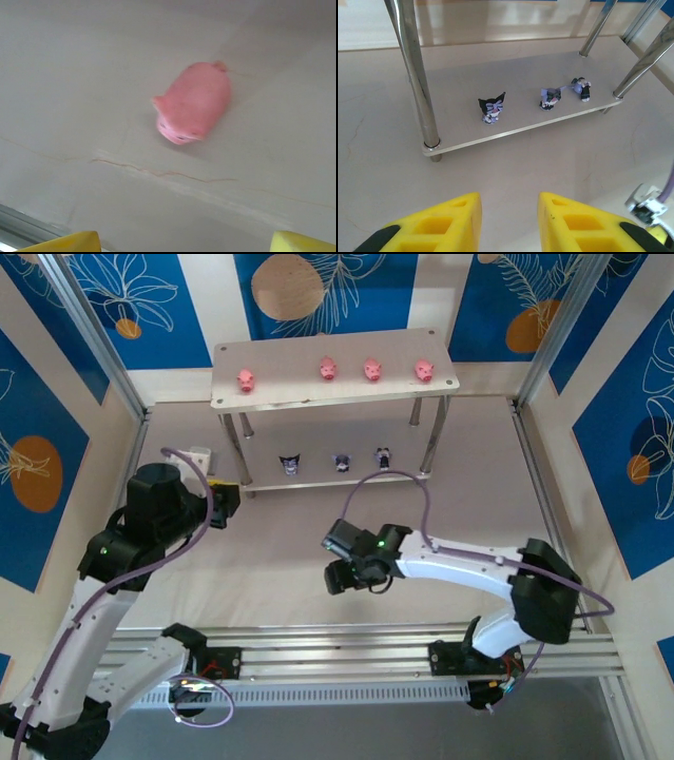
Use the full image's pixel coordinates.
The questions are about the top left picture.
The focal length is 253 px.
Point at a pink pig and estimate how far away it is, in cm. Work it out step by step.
Pixel: (193, 109)
Edges: (161, 134), (226, 73)
Span in the image = √((226 − 161)² + (134 − 73)²) = 89 px
Physical span ≈ 4.6 cm
Distance from the camera = focal length × physical span ÷ span in the image = 253 × 4.6 ÷ 89 = 13.1 cm
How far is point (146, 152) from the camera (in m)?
0.161
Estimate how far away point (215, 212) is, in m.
0.161
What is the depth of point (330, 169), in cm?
14.1
